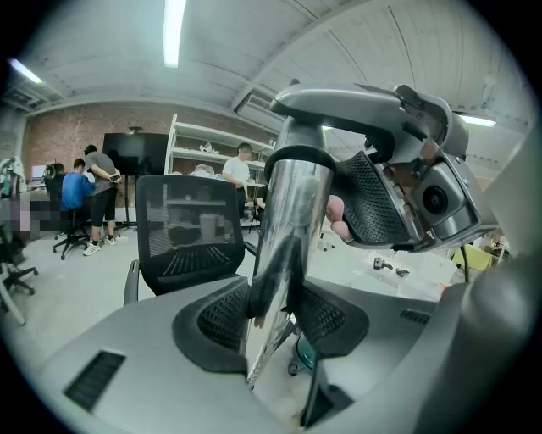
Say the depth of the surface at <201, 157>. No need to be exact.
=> Approximately 2.2 m.
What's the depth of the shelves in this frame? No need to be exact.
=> 1.9 m from the camera.
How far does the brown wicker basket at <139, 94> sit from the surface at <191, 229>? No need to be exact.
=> I don't see any brown wicker basket in this image.
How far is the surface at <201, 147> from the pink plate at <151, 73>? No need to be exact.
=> I'd need a view that shows the pink plate, and this one doesn't.
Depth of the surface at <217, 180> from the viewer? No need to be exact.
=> Looks like 0.6 m.
